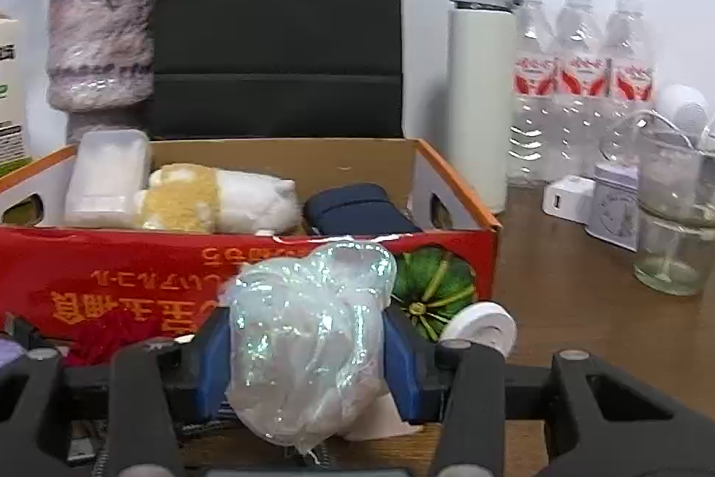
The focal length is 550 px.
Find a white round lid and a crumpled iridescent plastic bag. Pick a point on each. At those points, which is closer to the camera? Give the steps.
White round lid: at (486, 322), depth ≈ 24.1 cm
Crumpled iridescent plastic bag: at (307, 344), depth ≈ 12.8 cm
Depths: 12.8 < 24.1
Answer: crumpled iridescent plastic bag
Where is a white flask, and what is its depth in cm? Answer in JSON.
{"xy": [479, 74], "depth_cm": 45.2}
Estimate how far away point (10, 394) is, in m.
0.077
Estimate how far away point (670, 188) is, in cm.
31.2
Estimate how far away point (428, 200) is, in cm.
41.0
